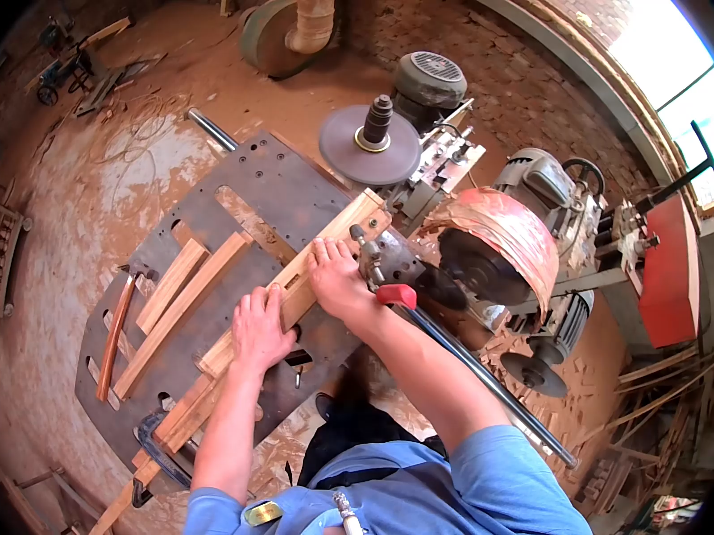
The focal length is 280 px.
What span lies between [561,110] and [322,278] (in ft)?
5.324

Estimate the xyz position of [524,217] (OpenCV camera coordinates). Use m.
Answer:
(0.243, -0.073, 0.341)

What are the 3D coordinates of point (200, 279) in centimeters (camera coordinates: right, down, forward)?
(-29.2, 2.1, 45.5)

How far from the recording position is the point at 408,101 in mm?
699

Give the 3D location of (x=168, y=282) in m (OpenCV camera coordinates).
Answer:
(-0.377, 0.027, 0.454)

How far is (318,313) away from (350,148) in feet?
1.203

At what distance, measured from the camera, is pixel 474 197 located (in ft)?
1.272

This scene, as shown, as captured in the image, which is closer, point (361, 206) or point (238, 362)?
point (238, 362)

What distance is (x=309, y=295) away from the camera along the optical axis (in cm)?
47.3

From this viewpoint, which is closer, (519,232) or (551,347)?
(519,232)

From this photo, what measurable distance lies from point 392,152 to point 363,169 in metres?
0.081

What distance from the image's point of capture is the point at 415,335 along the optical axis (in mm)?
336

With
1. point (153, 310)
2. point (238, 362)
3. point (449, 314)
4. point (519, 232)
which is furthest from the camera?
point (449, 314)

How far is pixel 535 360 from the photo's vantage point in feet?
2.018

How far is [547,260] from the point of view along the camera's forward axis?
0.336m

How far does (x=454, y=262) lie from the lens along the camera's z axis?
1.641 feet

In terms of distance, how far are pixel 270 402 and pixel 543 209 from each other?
63.3 centimetres

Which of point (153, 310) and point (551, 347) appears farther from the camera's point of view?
point (551, 347)

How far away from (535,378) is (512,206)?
0.534 meters

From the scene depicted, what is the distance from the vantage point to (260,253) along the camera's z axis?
1.725ft

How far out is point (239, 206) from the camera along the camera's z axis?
53.6 centimetres

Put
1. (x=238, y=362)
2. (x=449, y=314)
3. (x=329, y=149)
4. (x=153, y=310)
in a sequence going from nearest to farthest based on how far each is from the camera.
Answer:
(x=238, y=362), (x=153, y=310), (x=329, y=149), (x=449, y=314)

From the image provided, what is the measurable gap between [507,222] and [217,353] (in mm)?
528
